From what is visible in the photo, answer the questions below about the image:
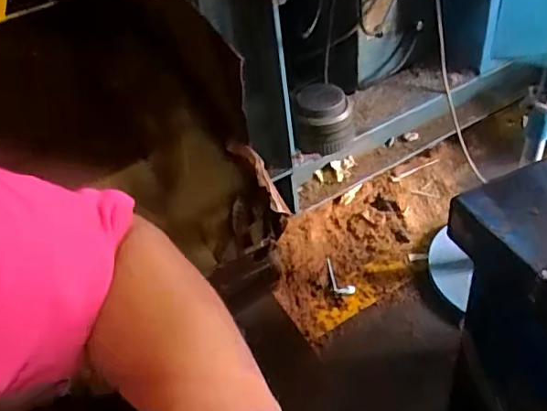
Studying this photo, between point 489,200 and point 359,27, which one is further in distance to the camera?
point 359,27

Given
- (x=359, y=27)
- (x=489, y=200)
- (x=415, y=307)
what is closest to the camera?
(x=489, y=200)

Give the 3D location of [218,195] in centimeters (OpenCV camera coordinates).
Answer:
(-10.0, -1.8, 101.0)

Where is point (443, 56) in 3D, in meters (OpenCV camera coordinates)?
(0.450, -0.396, 1.449)

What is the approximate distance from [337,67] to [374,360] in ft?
2.470

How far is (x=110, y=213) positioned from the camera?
12.89 inches

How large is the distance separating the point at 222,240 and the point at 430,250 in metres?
0.542

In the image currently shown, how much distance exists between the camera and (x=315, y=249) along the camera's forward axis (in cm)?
131.7

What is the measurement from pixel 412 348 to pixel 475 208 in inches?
29.72

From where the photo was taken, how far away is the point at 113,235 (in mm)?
320

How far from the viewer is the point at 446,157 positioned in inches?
59.67

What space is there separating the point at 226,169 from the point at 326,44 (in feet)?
1.880

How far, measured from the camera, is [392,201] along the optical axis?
1.404 meters

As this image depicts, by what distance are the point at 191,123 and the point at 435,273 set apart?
669 millimetres

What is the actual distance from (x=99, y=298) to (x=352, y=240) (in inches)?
42.86

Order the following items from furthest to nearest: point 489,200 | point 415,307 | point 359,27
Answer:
point 359,27 → point 415,307 → point 489,200

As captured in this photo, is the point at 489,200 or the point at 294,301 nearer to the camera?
the point at 489,200

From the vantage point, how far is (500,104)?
1559mm

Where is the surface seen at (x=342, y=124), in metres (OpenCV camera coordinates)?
(0.151, -0.176, 1.203)

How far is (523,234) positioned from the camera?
480 millimetres

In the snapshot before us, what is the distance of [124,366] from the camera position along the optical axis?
0.286 meters

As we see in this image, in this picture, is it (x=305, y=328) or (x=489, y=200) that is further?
(x=305, y=328)

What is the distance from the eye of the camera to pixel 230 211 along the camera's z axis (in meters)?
0.986
